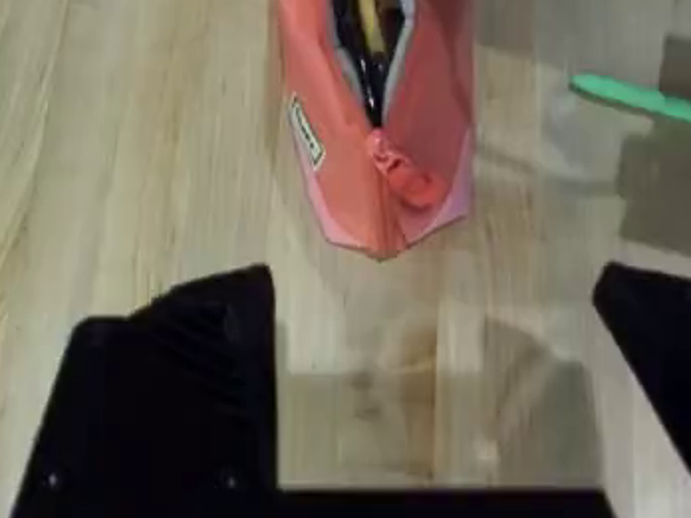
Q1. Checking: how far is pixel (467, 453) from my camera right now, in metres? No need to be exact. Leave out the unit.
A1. 0.36

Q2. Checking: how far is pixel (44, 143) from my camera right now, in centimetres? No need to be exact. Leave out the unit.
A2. 40

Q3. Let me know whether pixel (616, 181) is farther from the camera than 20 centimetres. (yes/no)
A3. yes

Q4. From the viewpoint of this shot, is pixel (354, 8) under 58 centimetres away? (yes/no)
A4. yes

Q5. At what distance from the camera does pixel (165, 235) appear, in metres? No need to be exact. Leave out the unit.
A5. 0.39

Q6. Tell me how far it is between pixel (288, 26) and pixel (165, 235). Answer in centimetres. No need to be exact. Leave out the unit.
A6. 14

